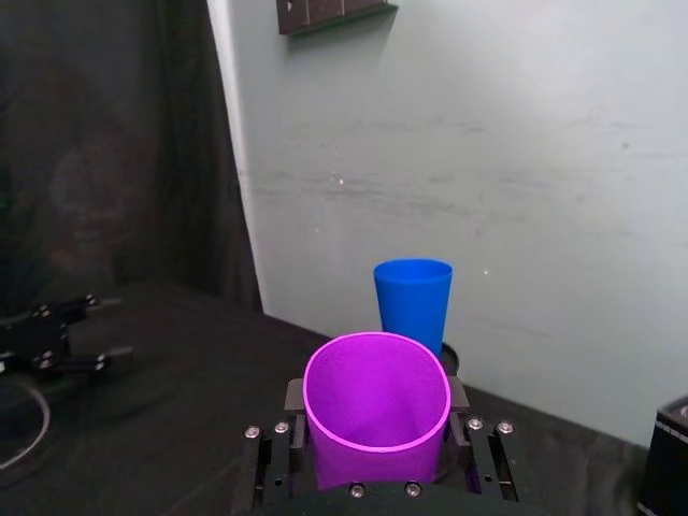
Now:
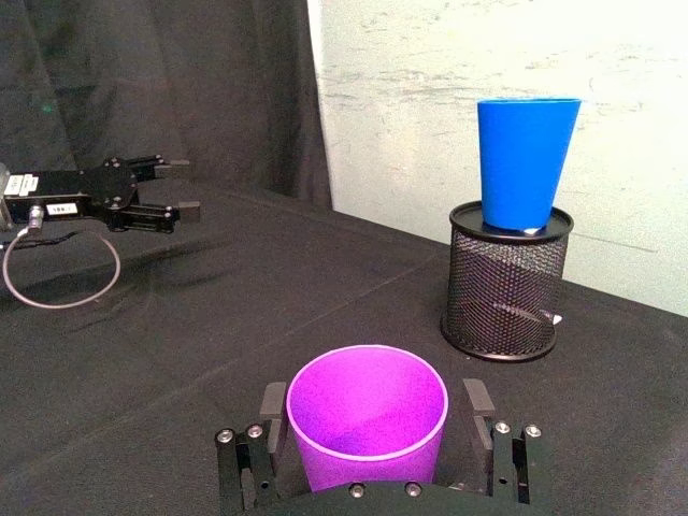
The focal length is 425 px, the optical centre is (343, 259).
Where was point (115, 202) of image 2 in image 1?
[45, 359]
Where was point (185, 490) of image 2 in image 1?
out of view
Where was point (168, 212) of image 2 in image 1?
[100, 362]
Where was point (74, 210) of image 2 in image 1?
[2, 368]
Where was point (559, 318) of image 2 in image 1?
hidden
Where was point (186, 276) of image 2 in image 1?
[119, 408]
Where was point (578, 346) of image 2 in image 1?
hidden
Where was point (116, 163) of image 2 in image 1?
[45, 312]
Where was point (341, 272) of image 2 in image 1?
[275, 390]
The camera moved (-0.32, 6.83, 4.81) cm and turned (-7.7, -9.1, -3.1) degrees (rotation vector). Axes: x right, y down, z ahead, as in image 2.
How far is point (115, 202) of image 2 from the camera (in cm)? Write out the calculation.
Match in image 1: (45, 359)
Lens distortion: small
Without the rotation = (45, 359) rotated by (7.7, 9.1, 3.1) degrees = (138, 281)
Shift in y = 281 - 202 = 79 px
Pixels from centre = 281 - 259 = 22 px
Depth = (focal length · move down - pixels from centre · move ahead) / shift = (425 · 6.83 - 22 · 4.81) / 79 = (2902.75 - 105.82) / 79 = 2796.93 / 79 = 35.4 cm
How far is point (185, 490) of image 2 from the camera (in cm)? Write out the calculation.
Match in image 1: out of view, so can't triangulate
Depth by eye ≈ 22.4 cm
